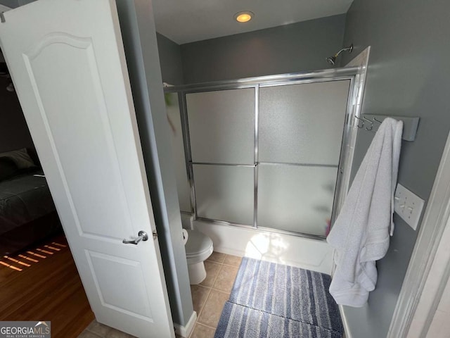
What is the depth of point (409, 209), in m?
0.73
